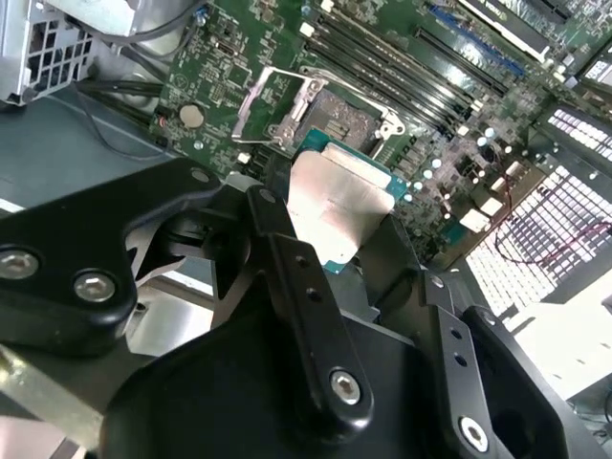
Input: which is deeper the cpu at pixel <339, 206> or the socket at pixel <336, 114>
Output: the socket
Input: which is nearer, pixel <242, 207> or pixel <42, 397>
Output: pixel <42, 397>
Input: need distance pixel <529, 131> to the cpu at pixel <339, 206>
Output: 26.4cm
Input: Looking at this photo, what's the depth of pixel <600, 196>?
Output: 25.7cm
